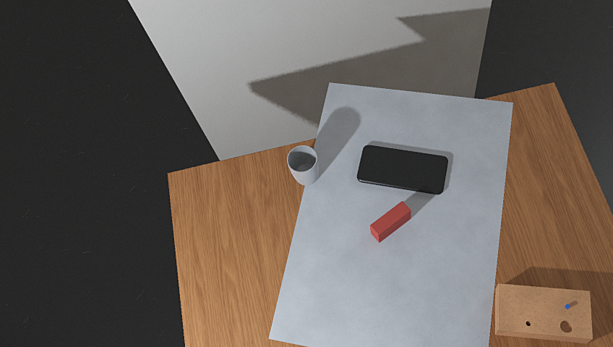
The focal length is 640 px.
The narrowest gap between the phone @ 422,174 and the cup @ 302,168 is 6 centimeters.
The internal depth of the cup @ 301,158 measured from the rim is 6 centimeters.
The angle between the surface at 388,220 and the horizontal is 1°.
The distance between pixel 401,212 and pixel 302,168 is 19 centimeters.
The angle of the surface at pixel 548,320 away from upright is 90°.
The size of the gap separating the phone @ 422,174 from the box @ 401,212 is 4 centimeters.
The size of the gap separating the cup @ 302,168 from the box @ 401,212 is 13 centimeters.
